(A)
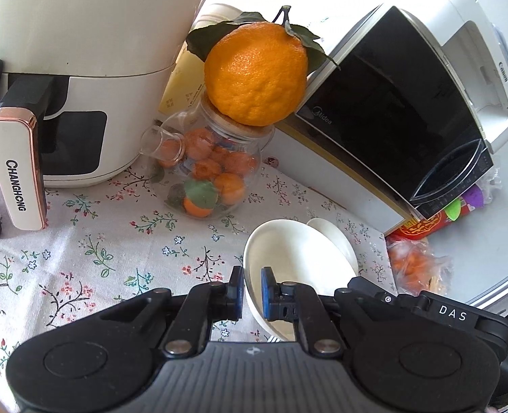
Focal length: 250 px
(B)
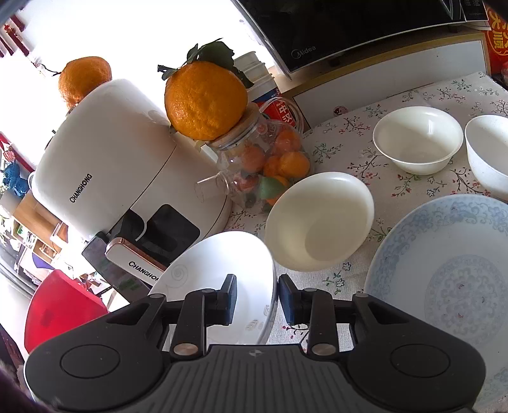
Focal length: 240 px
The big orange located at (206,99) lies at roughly 21.3 cm from the camera.
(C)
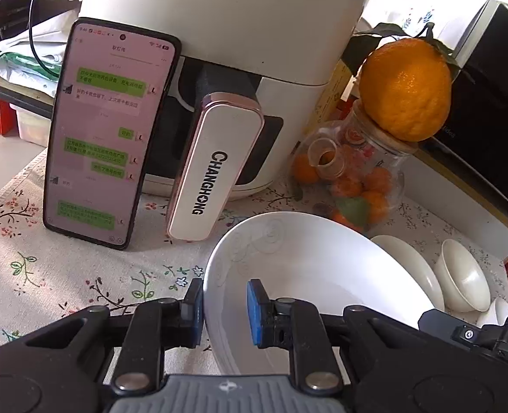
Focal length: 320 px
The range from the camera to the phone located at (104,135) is 19.1 cm.
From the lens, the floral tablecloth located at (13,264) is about 18.3 cm away.
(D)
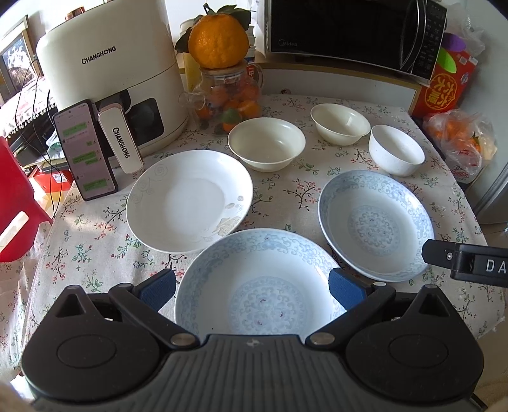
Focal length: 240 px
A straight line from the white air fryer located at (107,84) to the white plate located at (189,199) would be 21.6 cm long.
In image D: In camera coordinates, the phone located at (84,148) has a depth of 28.6 cm.
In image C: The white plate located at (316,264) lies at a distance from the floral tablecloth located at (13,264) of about 21.7 cm.
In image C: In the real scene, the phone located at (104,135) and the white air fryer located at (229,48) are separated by 9.9 cm, point to point.
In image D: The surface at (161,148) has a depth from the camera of 39.4 cm.
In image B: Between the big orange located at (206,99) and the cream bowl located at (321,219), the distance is 18.5 cm.
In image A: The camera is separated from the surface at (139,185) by 27.5 cm.
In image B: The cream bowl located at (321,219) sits 27.1 cm from the camera.
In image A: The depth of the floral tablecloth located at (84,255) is 19.4 cm.
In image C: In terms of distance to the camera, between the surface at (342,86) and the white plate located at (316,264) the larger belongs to the surface at (342,86).
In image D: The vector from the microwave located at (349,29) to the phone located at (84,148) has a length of 56.9 cm.
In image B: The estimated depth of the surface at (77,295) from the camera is 37.0 cm.
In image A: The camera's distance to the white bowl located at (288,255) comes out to 19.6 cm.
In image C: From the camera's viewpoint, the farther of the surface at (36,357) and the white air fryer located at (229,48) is the white air fryer located at (229,48).
